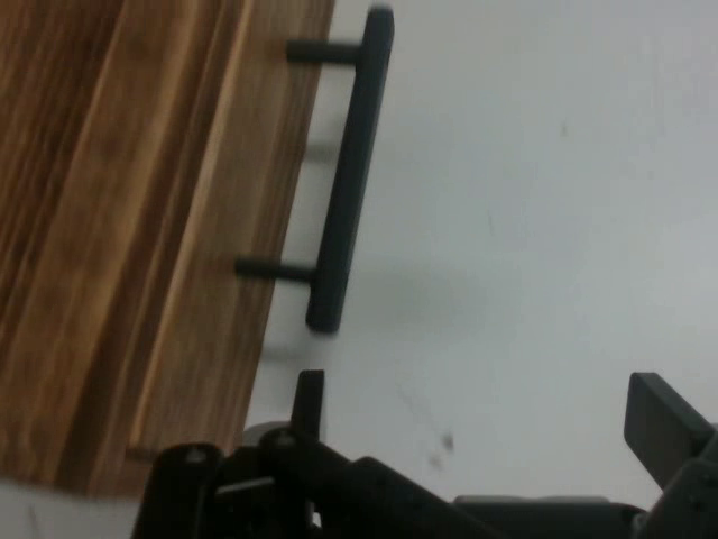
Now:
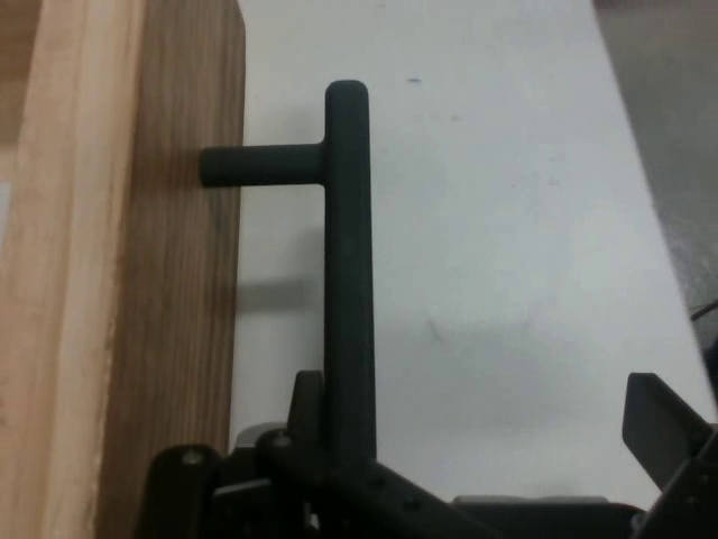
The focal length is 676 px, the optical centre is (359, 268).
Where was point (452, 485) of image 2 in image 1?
out of view
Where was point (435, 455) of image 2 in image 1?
out of view
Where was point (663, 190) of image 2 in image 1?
out of view
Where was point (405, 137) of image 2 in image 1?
out of view
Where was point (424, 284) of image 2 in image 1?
out of view
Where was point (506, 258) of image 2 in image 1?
out of view
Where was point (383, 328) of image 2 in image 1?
out of view
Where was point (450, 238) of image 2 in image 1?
out of view
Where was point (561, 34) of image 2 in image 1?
out of view
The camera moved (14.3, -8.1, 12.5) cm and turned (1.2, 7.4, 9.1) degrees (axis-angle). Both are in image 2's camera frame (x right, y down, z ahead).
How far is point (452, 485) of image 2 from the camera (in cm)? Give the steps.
Match in image 1: out of view, so can't triangulate
Depth ≈ 24.5 cm
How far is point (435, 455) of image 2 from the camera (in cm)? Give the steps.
Match in image 1: out of view, so can't triangulate
Depth ≈ 24.9 cm
